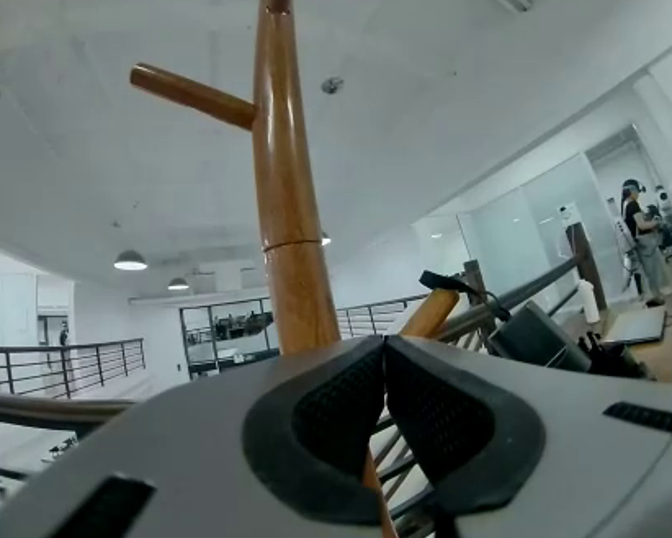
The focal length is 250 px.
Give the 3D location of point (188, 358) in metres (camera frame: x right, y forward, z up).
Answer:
(-3.776, 6.140, -2.397)

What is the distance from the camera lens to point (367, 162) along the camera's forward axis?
360.1 cm

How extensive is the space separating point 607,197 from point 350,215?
14.598ft

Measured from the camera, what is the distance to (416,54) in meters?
1.852

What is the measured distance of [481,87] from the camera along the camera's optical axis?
1.860m

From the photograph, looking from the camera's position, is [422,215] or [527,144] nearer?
[527,144]

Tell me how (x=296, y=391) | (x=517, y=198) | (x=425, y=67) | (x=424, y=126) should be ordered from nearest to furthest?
(x=296, y=391), (x=425, y=67), (x=424, y=126), (x=517, y=198)

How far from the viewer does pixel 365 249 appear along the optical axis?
5180 mm

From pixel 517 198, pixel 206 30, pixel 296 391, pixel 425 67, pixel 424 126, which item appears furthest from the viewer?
pixel 517 198

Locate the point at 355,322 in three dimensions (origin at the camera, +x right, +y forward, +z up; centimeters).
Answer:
(46.8, 625.6, -135.4)

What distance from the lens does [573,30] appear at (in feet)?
2.768

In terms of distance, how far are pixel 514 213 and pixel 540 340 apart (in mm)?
4523

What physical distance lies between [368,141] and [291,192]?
352.3 cm

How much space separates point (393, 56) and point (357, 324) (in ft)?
18.284

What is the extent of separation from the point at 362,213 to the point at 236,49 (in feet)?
10.992

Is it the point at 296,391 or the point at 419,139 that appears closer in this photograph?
the point at 296,391

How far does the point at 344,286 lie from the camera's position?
642.2 cm

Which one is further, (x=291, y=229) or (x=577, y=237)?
(x=577, y=237)

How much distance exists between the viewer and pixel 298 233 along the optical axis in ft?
0.396

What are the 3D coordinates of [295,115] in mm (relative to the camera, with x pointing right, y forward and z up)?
(-26, 124, 86)

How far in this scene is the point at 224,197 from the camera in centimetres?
391.0

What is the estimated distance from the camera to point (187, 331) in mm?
6270

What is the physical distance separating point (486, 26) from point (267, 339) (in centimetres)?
737.2
